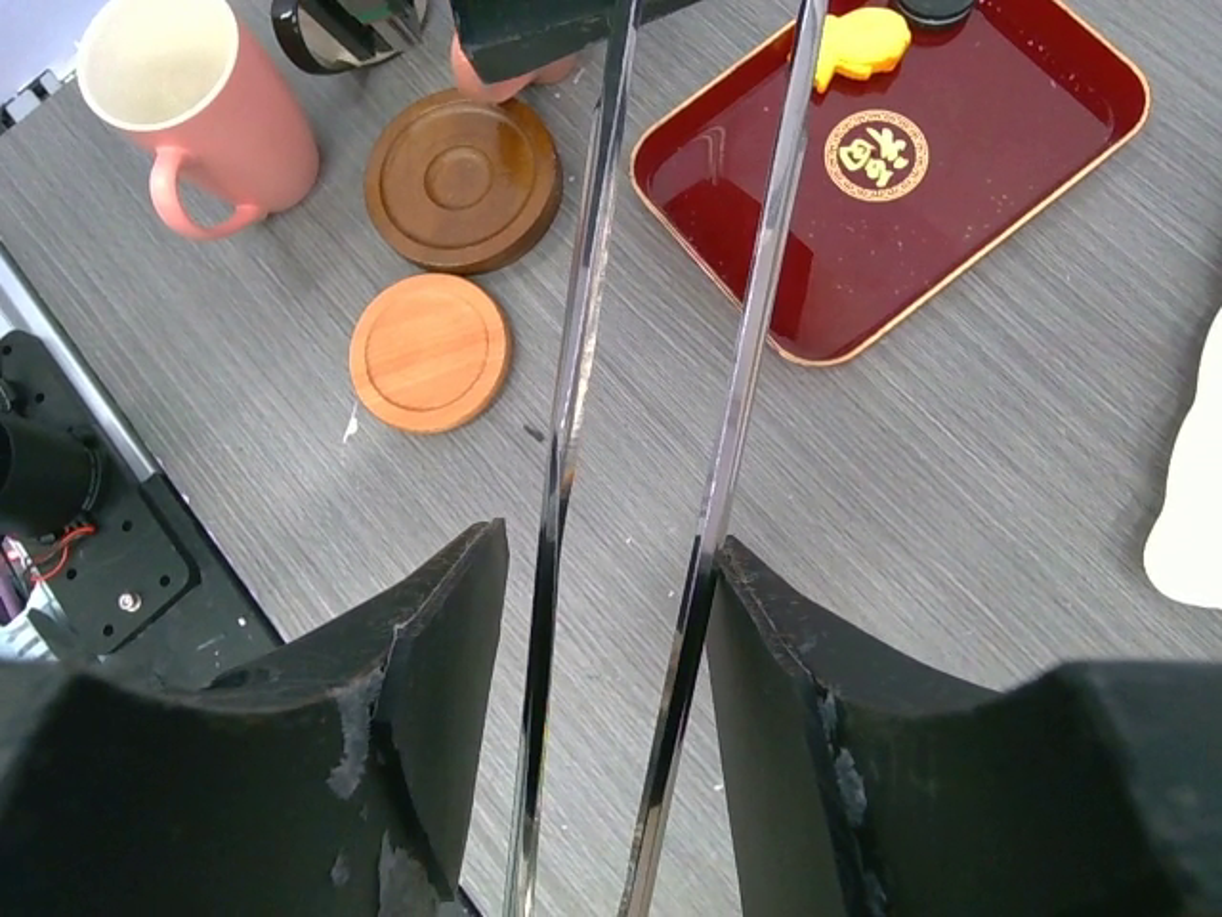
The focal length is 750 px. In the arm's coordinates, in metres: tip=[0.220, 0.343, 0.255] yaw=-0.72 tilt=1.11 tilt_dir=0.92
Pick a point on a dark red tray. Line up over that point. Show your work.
Dark red tray: pixel (1012, 104)
Spot straight below the gripper: (670, 602)
Error right in the picture ~ 0.191 m
Error up in the picture ~ 0.266 m
Picture right, in the arm's axes = (cos(yaw), sin(yaw)) = (cos(-0.72), sin(-0.72)) = (0.752, -0.659)
Picture up, in the arm's axes = (-sin(yaw), cos(yaw)) = (0.659, 0.752)
Move = error right * picture right + error up * picture up = 0.191 * (0.752, -0.659) + 0.266 * (0.659, 0.752) = (0.319, 0.074) m
New position = tip + move = (0.220, 0.343) + (0.319, 0.074) = (0.539, 0.417) m
Distance to move = sqrt(0.319**2 + 0.074**2) = 0.327 m
Lined up before moving (within 0.02 m)? 0.327 >= 0.02, so no
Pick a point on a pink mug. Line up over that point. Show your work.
Pink mug: pixel (172, 71)
Spot straight below the gripper: (670, 602)
Error right in the picture ~ -0.256 m
Error up in the picture ~ 0.273 m
Picture right, in the arm's axes = (cos(yaw), sin(yaw)) = (cos(-0.72), sin(-0.72)) = (0.752, -0.659)
Picture up, in the arm's axes = (-sin(yaw), cos(yaw)) = (0.659, 0.752)
Move = error right * picture right + error up * picture up = -0.256 * (0.752, -0.659) + 0.273 * (0.659, 0.752) = (-0.013, 0.374) m
New position = tip + move = (0.220, 0.343) + (-0.013, 0.374) = (0.207, 0.717) m
Distance to move = sqrt((-0.013)**2 + 0.374**2) = 0.374 m
Lined up before moving (within 0.02 m)? 0.374 >= 0.02, so no
